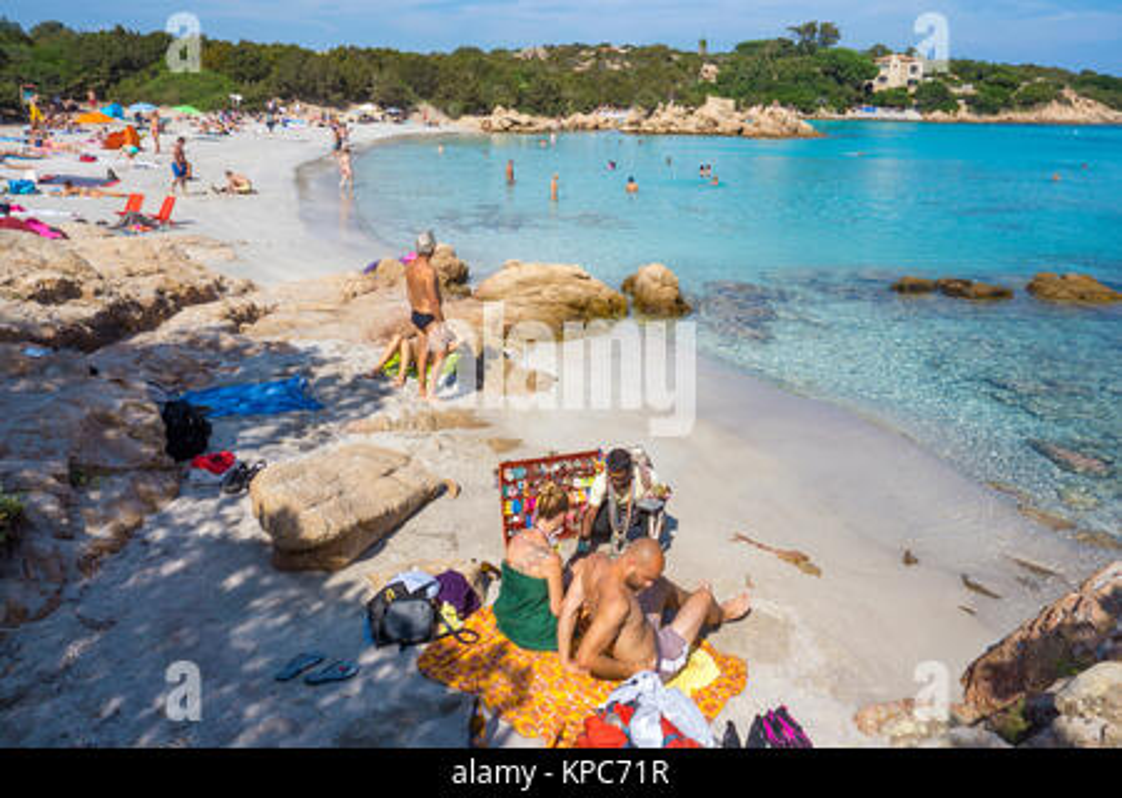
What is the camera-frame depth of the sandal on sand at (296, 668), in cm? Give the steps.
Edges: (275, 680), (321, 652)
Actual span across the view ≈ 34.4 cm
Span in the image = √((321 − 275)² + (680 − 652)²) = 54 px
Focal length ≈ 660 px
Distance from the camera = focal length × actual span / span in the image = 660 × 34.4 / 54 = 420.4 cm
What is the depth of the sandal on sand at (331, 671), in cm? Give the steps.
Edges: (303, 677), (359, 668)
Actual span across the view ≈ 35.3 cm
Span in the image = √((359 − 303)² + (677 − 668)²) = 57 px
Distance from the camera = focal length × actual span / span in the image = 660 × 35.3 / 57 = 408.7 cm
